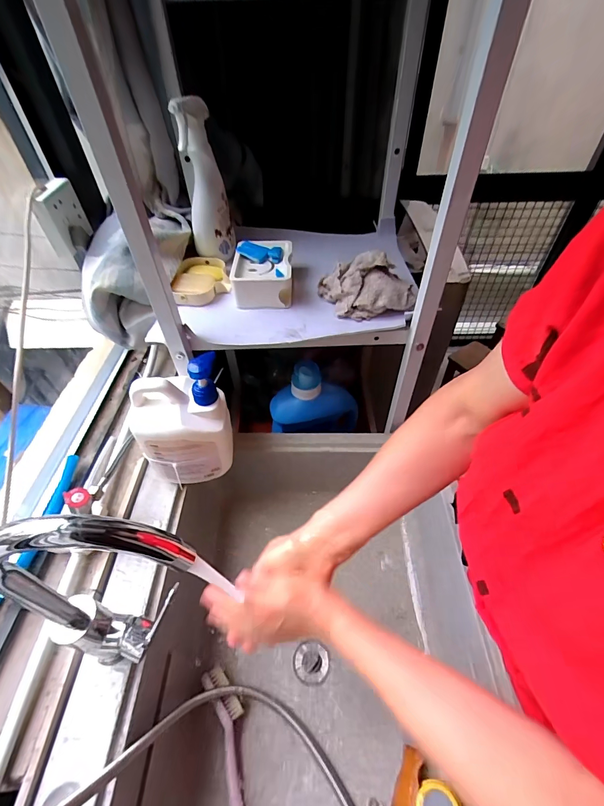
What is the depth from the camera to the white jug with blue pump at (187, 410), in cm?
58.0
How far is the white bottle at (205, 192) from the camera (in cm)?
63.1
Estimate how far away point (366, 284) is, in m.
0.558
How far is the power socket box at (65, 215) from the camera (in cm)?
59.3
